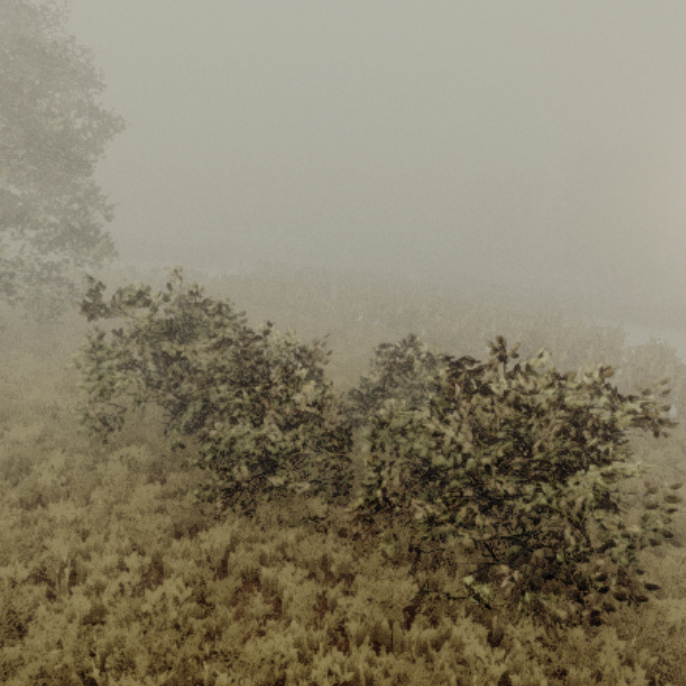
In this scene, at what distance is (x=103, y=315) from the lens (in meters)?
9.98

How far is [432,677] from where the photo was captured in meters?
5.42

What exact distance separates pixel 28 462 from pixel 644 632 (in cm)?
1010

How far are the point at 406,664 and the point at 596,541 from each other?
472 cm

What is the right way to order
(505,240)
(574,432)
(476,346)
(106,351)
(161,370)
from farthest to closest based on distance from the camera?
1. (505,240)
2. (476,346)
3. (161,370)
4. (106,351)
5. (574,432)

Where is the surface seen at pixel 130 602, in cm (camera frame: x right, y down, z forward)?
(-269, 335, 668)

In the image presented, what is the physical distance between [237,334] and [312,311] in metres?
18.6

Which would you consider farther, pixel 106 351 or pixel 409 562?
pixel 106 351

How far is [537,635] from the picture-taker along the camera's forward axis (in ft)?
19.2

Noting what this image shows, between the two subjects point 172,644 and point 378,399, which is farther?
point 378,399

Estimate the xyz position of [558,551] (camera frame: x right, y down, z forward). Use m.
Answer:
(2.91, 2.79, 6.34)

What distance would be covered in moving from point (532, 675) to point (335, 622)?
248 cm

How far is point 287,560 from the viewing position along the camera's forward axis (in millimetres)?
7657

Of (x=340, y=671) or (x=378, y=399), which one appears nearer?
(x=340, y=671)

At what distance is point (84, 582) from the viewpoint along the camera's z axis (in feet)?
22.7

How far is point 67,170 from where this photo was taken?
16718 mm

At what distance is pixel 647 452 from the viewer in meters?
12.0

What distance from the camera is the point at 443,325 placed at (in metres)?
23.4

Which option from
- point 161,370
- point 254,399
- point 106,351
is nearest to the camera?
point 254,399

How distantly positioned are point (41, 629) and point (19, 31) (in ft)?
63.7
